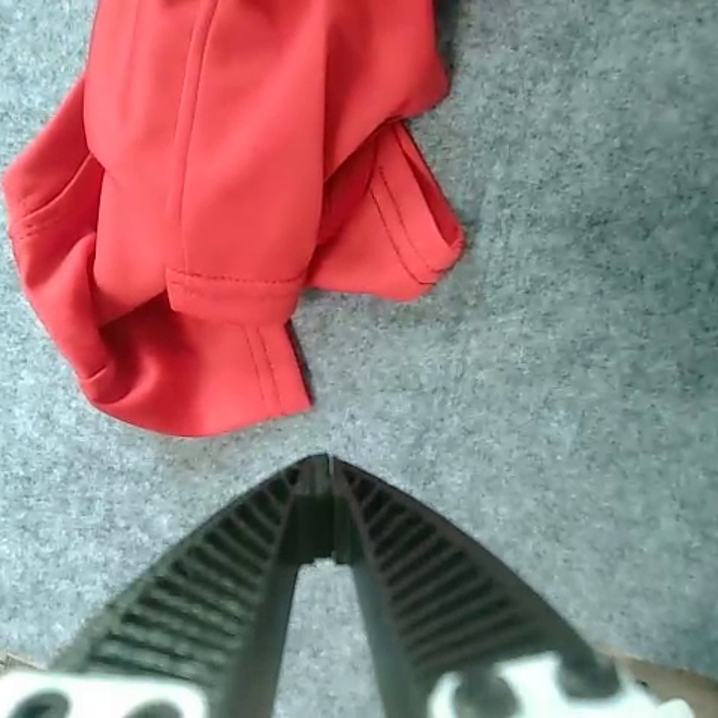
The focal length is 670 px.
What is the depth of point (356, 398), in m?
0.266
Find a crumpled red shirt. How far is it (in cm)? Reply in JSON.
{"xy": [240, 166], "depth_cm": 20.9}
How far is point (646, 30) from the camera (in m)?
0.234
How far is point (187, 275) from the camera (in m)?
0.228
